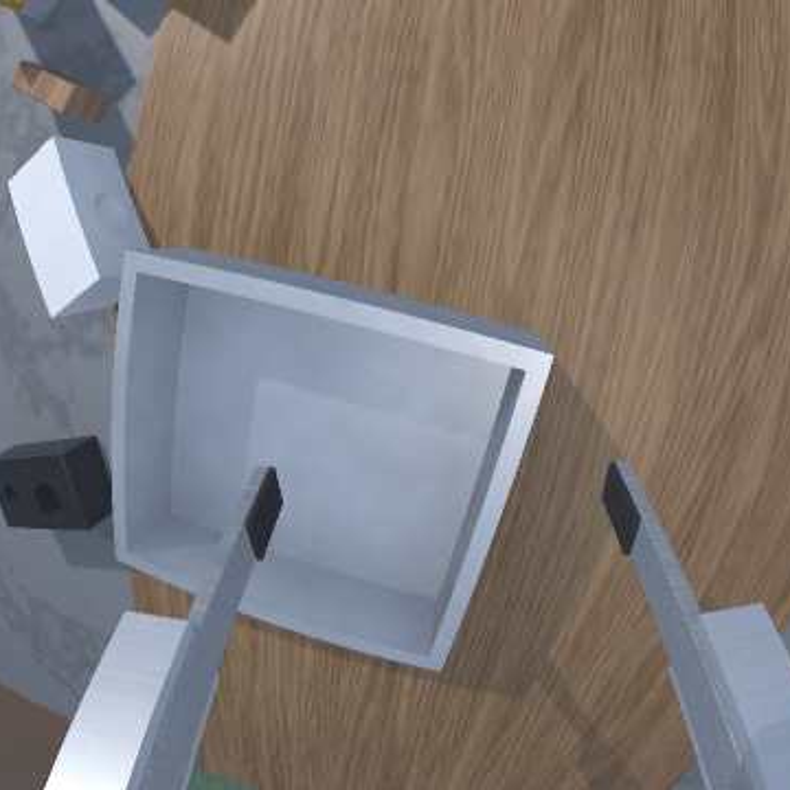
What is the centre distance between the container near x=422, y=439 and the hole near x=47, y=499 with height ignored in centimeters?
15
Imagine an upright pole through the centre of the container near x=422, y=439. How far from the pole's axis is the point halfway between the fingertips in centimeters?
6
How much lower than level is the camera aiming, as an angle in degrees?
72
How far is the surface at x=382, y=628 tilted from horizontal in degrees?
90
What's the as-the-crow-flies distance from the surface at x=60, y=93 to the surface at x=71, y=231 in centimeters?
7
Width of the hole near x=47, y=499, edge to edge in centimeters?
2
